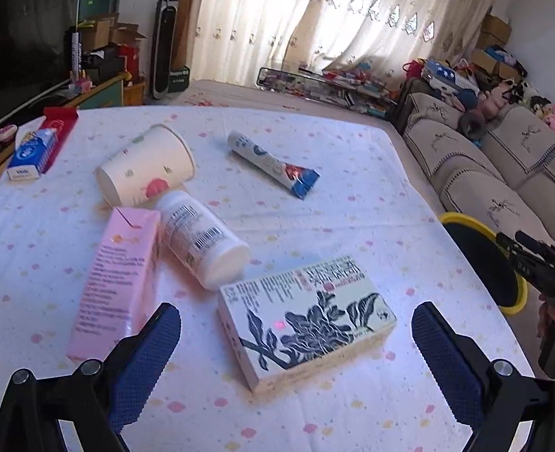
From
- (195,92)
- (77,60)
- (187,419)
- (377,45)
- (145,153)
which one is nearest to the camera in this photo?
(187,419)

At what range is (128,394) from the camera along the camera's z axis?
6.4 centimetres

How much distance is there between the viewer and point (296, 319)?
0.19m

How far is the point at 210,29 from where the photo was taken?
221.4 cm

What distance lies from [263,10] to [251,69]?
0.62m

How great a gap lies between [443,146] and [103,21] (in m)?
2.37

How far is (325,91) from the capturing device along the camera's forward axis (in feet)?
7.62

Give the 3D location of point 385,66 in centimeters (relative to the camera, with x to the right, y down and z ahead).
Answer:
(105.0, -159.0, 237.7)

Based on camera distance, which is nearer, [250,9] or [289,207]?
[289,207]

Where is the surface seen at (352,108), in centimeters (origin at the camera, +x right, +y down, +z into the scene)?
(65.2, -103.2, 230.8)

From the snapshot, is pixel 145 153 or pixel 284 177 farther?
pixel 284 177

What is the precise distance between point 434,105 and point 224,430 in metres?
2.33

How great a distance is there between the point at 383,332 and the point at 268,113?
1.240 feet

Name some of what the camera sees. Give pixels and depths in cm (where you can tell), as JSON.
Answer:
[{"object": "squeezed tube", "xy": [275, 164], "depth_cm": 33.3}, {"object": "white pill bottle", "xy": [203, 239], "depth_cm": 20.2}, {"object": "red-and-blue box", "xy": [42, 146]}, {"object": "tipped paper cup", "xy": [147, 167], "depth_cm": 24.7}, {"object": "pink carton", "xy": [117, 281], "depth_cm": 15.7}]

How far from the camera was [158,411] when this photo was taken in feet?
0.48

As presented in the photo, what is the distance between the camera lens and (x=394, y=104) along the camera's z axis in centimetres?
230.2

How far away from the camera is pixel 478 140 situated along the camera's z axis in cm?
177.4

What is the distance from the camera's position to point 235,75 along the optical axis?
2531mm
